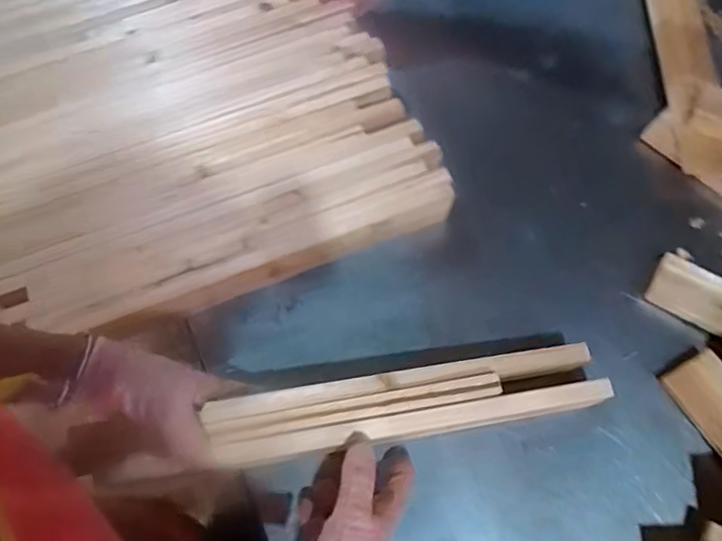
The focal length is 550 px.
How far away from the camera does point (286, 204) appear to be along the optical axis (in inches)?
24.70

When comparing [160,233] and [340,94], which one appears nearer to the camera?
[160,233]

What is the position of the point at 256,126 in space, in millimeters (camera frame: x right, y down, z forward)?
(-127, -175, 665)

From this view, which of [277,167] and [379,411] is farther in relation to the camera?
[277,167]

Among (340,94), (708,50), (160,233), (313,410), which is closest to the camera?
(313,410)

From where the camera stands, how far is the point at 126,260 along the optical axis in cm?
60.4

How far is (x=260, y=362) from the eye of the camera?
61.6cm

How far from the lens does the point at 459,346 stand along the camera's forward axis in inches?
24.31

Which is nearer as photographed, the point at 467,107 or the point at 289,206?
the point at 289,206

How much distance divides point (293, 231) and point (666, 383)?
0.436m

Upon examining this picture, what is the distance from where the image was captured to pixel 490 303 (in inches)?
25.37

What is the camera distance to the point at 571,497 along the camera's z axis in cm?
56.0

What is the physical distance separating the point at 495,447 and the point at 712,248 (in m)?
0.360

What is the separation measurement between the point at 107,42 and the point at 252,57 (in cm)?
20.0

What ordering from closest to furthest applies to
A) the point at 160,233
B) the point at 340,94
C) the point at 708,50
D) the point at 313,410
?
the point at 313,410, the point at 160,233, the point at 340,94, the point at 708,50

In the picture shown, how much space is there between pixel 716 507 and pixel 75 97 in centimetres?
87.0

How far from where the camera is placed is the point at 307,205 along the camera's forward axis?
0.625 metres

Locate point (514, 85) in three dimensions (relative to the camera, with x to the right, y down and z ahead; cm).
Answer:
(21.1, -25.5, 75.2)

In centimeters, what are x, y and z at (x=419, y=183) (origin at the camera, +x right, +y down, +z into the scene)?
(6.8, -10.1, 63.2)

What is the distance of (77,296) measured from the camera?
585mm

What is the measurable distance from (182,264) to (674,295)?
1.817 feet

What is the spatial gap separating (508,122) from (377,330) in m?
0.342

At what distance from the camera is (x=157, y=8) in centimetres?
75.1
